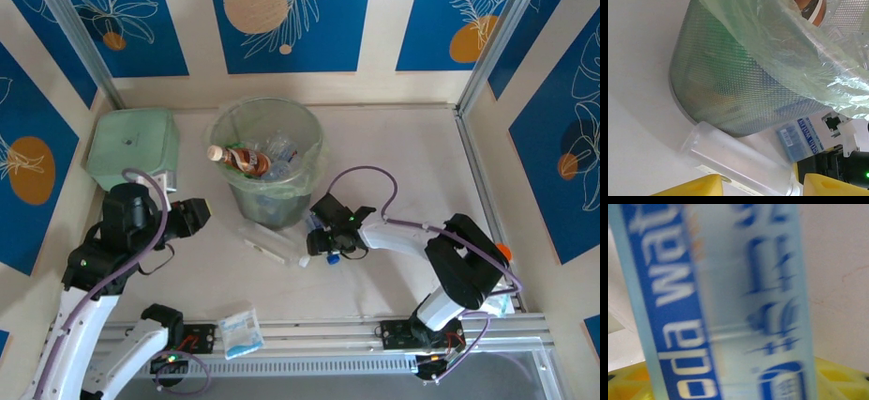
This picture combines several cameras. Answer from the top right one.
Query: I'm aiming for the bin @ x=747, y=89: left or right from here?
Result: The answer is left.
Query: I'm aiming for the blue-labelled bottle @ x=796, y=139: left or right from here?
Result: The answer is right.
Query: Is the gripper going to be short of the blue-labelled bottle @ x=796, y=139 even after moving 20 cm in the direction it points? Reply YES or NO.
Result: YES
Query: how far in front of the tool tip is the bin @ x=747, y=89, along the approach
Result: Approximately 6 in.
